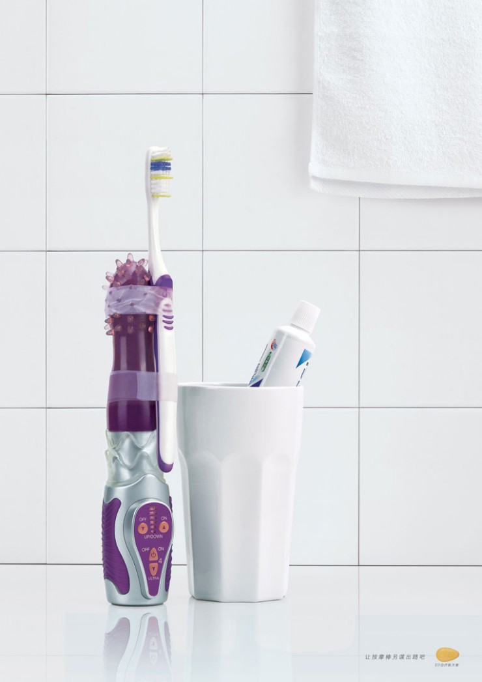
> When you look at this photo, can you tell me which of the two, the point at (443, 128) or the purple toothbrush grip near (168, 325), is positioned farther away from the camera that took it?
The point at (443, 128).
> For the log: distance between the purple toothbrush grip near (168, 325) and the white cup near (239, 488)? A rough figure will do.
10 centimeters.
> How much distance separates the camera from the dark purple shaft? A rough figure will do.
69 centimeters.
